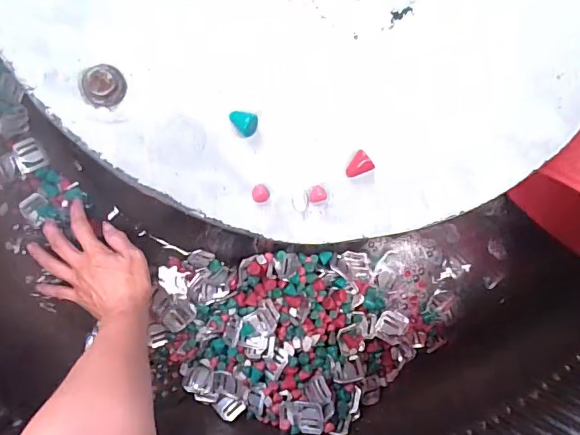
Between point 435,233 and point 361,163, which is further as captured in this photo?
point 435,233

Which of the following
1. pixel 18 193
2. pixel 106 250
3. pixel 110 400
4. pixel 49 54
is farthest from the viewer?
pixel 18 193

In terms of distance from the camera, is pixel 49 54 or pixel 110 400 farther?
pixel 110 400

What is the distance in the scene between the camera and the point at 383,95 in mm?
293

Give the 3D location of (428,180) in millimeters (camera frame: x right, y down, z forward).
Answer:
(87, -23, 293)

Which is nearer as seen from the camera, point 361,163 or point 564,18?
point 361,163

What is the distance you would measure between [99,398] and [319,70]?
250 mm

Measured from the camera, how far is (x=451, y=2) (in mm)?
303

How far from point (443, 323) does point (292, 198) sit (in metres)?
0.37

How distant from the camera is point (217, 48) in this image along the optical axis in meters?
0.28

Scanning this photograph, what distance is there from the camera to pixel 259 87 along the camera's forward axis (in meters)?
0.28

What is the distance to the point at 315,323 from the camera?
0.50 metres

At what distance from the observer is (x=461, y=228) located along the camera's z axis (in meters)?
0.58

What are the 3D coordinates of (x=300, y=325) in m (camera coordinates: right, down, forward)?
(0.012, 0.119, 0.499)

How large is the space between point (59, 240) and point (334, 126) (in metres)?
0.35

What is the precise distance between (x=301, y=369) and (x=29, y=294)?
313 mm

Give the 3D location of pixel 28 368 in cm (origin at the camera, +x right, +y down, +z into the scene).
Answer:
(-25.1, 14.5, 42.4)

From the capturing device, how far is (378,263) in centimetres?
55.2

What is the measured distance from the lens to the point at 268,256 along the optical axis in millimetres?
507

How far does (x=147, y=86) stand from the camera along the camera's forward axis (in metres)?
0.27

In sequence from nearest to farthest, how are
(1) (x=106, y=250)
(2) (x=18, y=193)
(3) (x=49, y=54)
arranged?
(3) (x=49, y=54) → (1) (x=106, y=250) → (2) (x=18, y=193)

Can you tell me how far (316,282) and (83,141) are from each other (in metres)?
0.32

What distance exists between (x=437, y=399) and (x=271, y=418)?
0.21 m
